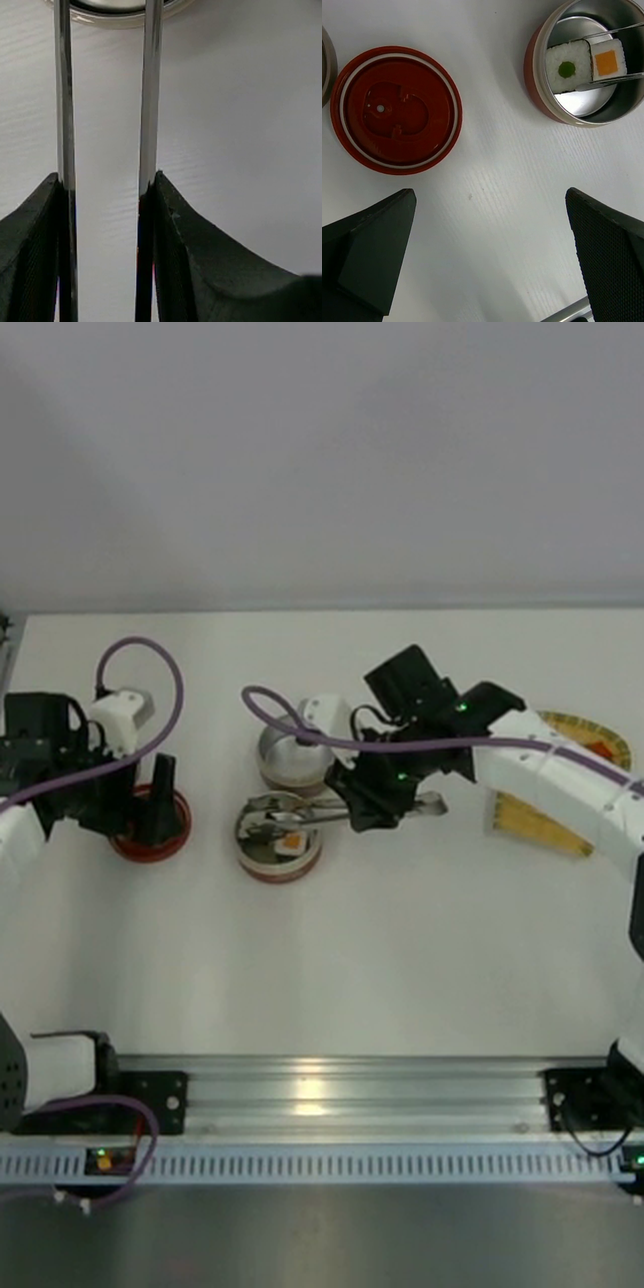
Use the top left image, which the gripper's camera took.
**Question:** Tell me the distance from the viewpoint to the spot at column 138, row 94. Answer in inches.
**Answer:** 10.3 inches.

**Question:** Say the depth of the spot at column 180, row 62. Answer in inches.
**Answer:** 10.1 inches.

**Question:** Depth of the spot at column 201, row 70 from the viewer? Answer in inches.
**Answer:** 10.2 inches.

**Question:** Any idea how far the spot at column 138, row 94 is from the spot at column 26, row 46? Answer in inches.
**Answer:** 2.8 inches.

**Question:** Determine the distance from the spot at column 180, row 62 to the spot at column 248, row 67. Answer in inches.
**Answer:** 1.5 inches.

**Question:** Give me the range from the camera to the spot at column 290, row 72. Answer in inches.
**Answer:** 10.3 inches.

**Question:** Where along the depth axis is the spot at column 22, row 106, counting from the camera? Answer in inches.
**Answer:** 10.3 inches.

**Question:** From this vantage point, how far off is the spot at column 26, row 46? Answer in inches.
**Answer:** 9.9 inches.

